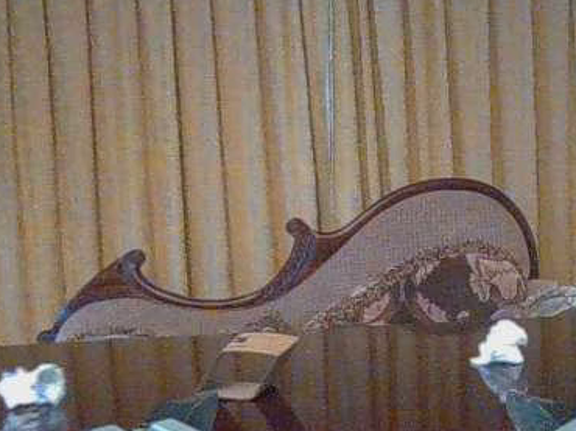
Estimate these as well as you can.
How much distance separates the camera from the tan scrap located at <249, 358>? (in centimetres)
Its depth is about 58.6cm.

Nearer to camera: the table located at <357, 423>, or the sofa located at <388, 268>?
The table, I think.

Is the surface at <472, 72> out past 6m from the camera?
No.

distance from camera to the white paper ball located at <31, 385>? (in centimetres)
The white paper ball located at <31, 385> sits about 57.5cm away.

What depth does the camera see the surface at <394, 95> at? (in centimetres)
Roughly 257.3cm.

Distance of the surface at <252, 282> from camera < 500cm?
Yes.

